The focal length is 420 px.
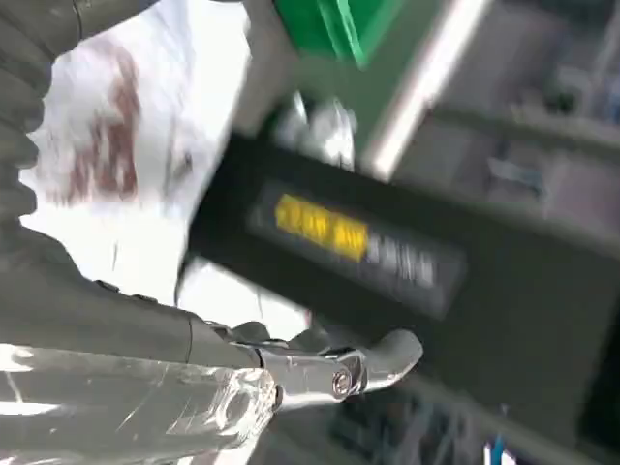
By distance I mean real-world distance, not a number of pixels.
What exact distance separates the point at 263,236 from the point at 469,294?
0.568 feet

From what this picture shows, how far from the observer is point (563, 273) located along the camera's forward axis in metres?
0.27

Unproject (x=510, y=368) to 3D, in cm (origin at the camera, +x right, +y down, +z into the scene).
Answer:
(12.5, 8.5, 25.7)

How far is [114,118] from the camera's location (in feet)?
1.03

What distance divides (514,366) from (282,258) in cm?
18.6

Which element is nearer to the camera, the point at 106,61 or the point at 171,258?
the point at 106,61

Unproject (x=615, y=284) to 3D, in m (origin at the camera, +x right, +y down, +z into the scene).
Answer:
(0.189, 0.032, 0.253)

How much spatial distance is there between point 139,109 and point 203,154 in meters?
0.08

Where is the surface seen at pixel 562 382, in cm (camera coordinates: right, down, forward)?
(15.1, 9.0, 24.5)

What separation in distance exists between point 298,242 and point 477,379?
0.17 meters

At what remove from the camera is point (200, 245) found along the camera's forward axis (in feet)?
1.26

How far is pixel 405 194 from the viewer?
0.33 meters

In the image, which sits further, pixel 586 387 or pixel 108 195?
pixel 108 195

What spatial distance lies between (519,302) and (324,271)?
5.50 inches

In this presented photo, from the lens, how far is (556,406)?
0.792 feet

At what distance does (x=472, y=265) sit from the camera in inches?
11.34

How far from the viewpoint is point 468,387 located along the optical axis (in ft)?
0.86

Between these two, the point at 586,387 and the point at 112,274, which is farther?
the point at 112,274

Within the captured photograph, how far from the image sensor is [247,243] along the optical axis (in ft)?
1.20

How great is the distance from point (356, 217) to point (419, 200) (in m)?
0.05

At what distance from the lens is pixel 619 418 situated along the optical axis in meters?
0.23
